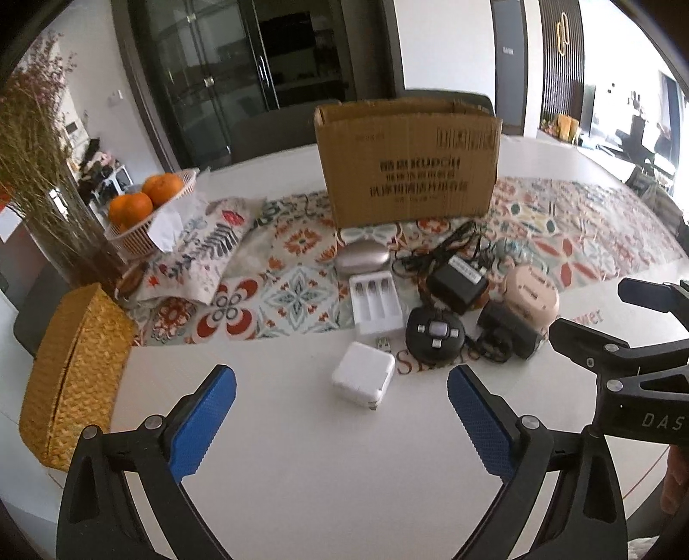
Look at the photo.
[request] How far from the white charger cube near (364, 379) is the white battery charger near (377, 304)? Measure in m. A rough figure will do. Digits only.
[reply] 0.09
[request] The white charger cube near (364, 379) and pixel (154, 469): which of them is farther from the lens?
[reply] white charger cube near (364, 379)
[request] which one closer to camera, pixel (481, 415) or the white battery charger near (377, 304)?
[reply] pixel (481, 415)
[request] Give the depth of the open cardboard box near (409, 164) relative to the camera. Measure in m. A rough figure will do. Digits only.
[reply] 0.28
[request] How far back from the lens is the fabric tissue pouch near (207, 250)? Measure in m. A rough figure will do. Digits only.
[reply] 0.31
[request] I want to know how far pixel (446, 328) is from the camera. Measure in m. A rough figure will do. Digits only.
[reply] 0.21
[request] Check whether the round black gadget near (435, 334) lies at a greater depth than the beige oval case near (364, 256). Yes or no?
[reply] No.
